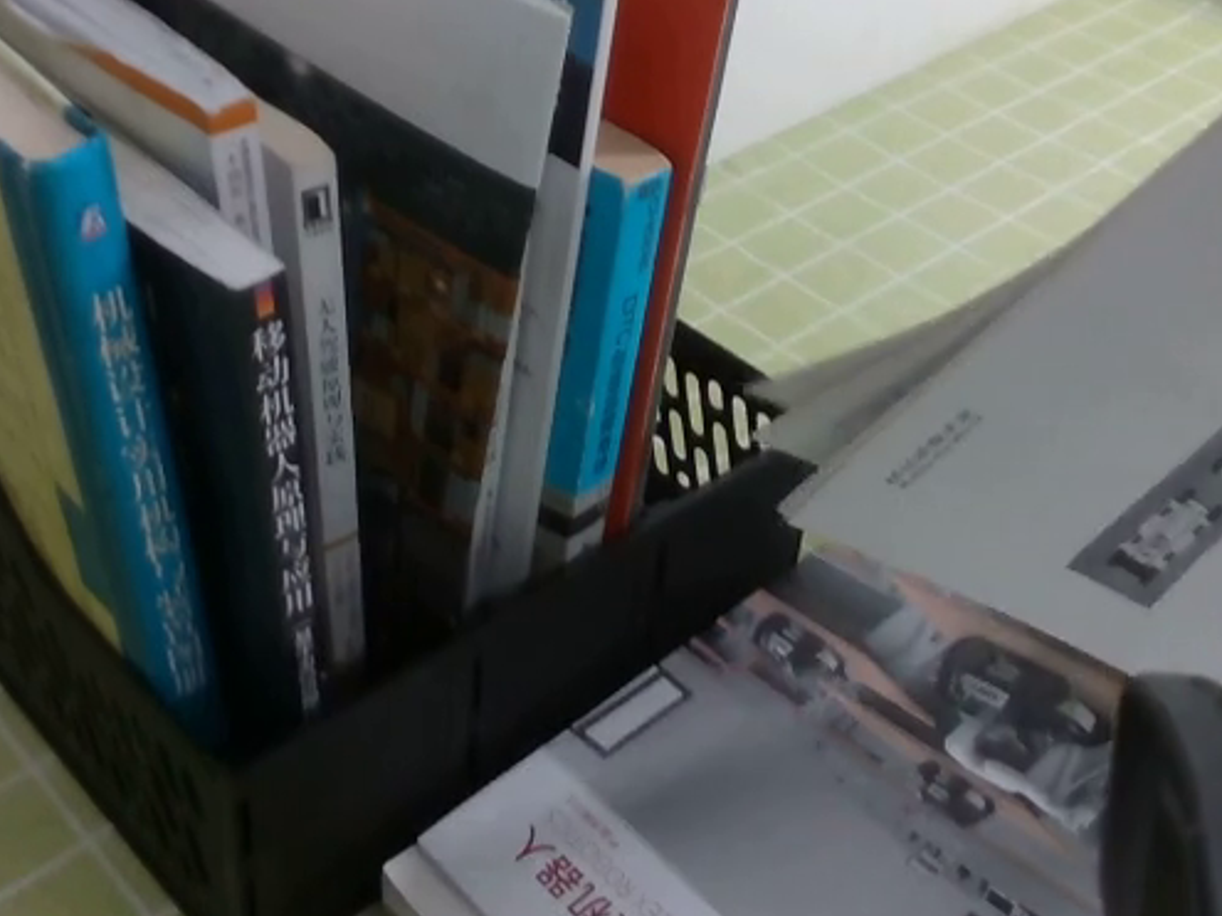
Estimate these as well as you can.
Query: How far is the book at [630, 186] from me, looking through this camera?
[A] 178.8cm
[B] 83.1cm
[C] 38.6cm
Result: C
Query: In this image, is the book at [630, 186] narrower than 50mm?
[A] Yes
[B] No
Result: A
